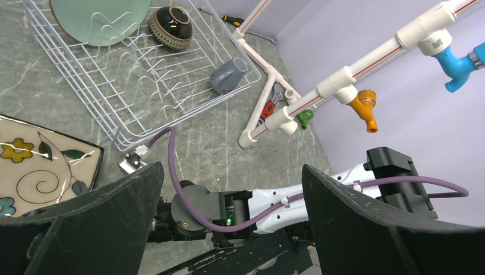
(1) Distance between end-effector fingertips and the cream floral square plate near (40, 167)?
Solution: 0.342 m.
